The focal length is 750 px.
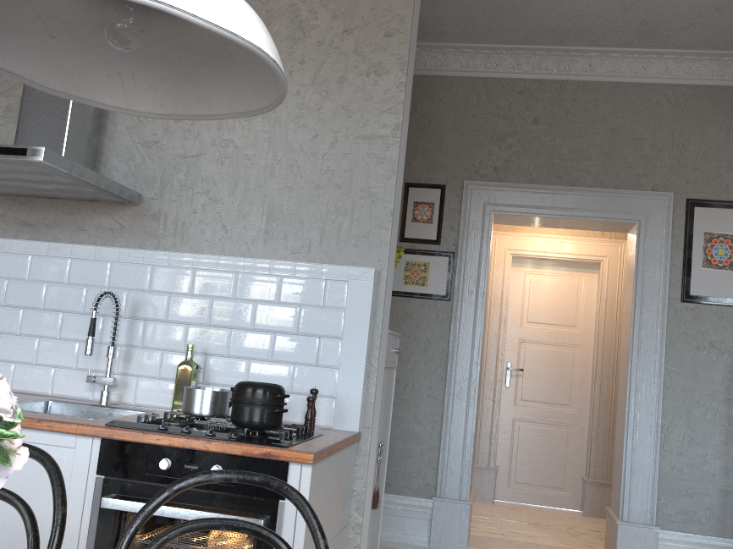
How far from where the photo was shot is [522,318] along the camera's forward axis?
683cm

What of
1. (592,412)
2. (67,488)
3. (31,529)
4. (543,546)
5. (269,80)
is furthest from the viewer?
(592,412)

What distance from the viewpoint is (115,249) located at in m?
3.26

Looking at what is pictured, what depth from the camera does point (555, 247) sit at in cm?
669

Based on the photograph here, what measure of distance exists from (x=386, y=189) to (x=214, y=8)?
2412 millimetres

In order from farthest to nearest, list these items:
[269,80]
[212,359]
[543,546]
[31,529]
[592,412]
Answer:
1. [592,412]
2. [543,546]
3. [212,359]
4. [31,529]
5. [269,80]

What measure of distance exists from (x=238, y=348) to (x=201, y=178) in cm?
77

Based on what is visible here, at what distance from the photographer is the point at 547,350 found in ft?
22.2

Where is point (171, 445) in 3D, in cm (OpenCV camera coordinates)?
(-61, 53, 234)

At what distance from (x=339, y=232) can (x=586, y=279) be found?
4.21 meters

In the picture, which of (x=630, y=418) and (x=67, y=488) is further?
(x=630, y=418)

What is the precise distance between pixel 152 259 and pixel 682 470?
3.43 m

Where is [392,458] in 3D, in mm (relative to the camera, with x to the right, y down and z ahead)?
(170, 1206, 4930)

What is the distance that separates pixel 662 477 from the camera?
4626mm

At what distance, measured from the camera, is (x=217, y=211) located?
10.6 ft

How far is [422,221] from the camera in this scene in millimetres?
5086

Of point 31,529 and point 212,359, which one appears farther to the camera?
point 212,359

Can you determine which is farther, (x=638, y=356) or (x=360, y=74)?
(x=638, y=356)

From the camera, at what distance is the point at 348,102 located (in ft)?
10.5

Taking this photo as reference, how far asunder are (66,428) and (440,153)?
336 centimetres

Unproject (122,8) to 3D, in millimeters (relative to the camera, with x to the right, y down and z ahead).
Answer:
(-269, -293, 830)

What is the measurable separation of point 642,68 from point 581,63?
39 centimetres

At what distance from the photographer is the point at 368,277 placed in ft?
10.0
